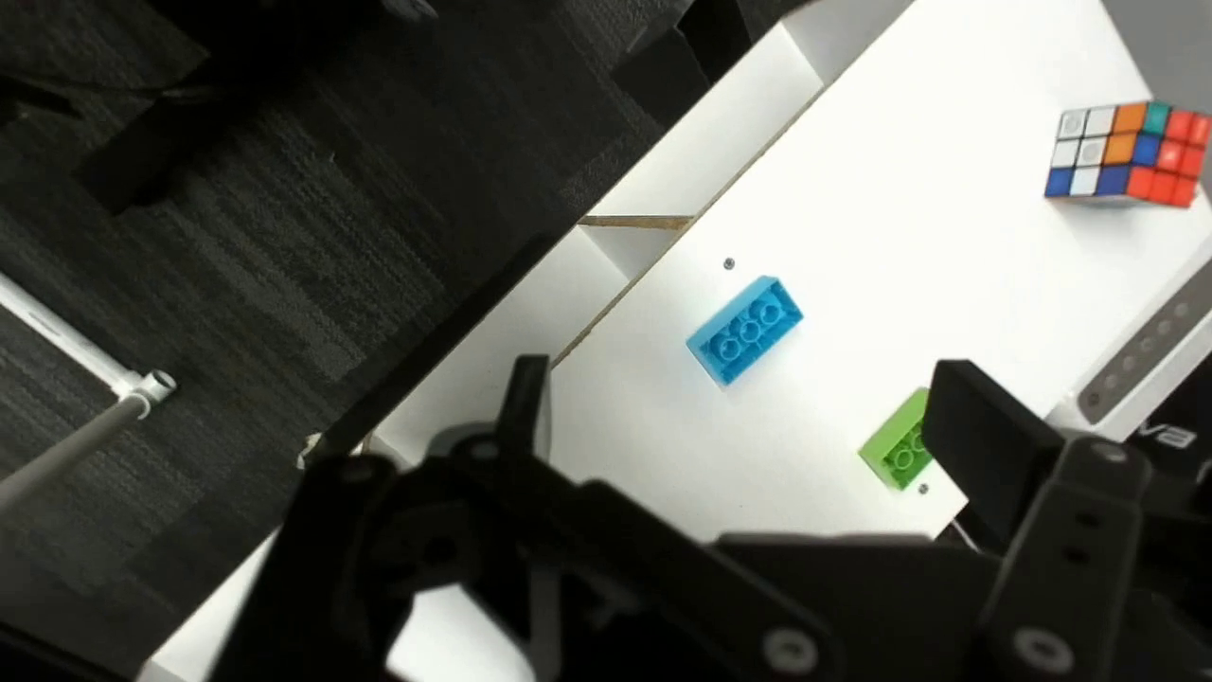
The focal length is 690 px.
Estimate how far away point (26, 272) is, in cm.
100.0
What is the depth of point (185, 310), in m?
1.06
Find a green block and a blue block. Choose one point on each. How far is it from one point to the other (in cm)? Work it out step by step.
Green block: pixel (896, 440), depth ≈ 46.1 cm
Blue block: pixel (746, 331), depth ≈ 42.1 cm
Gap across the image ≈ 12.9 cm
Depth gap = 46.1 - 42.1 = 4.0 cm
Distance = √(gap across the image² + depth gap²) = √(12.9² + 4.0²) = 13.5 cm
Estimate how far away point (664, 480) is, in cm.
43.6
